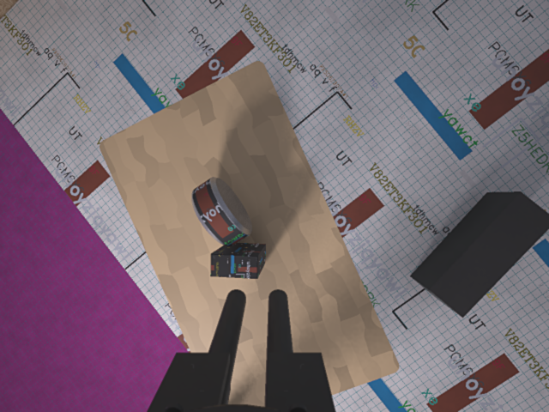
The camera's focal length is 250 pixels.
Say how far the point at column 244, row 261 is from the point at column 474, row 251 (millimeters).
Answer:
258 mm
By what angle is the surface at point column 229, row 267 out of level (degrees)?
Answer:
0°
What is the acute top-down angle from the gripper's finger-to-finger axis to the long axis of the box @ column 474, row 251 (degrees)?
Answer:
51°
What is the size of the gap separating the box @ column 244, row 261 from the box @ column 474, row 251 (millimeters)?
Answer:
196 mm
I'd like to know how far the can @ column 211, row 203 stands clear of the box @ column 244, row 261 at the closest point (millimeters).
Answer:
4 mm
